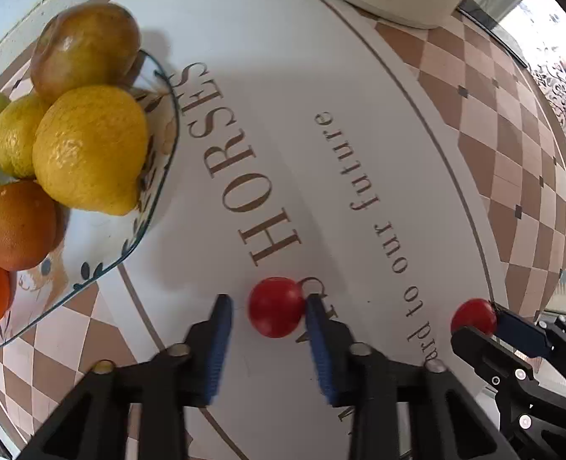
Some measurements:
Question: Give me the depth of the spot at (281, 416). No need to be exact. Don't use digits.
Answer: Thirteen centimetres

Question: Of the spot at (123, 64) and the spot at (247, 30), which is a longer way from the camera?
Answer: The spot at (247, 30)

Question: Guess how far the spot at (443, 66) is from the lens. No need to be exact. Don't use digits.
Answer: Seventeen centimetres

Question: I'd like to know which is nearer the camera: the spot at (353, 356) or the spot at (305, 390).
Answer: The spot at (353, 356)

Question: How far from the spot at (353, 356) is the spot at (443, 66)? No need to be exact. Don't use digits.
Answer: Twenty-five centimetres

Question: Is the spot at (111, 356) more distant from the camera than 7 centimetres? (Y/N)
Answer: Y

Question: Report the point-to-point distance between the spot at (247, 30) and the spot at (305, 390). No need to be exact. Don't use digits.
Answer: Twenty-five centimetres

